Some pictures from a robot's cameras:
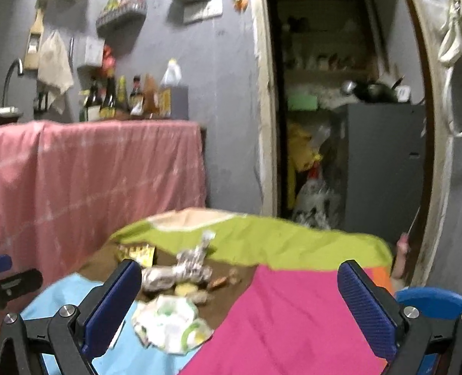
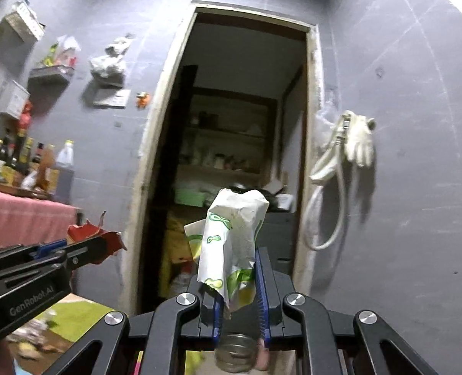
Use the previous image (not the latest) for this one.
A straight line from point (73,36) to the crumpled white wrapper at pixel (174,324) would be 1166 millimeters long.
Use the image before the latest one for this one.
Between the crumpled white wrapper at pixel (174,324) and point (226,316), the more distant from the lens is point (226,316).
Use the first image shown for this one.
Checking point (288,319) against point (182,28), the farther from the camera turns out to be point (182,28).
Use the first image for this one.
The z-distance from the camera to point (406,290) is 330 millimeters.
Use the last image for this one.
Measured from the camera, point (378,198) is 668 millimeters away.
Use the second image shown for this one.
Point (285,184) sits 1861 millimeters from the camera.
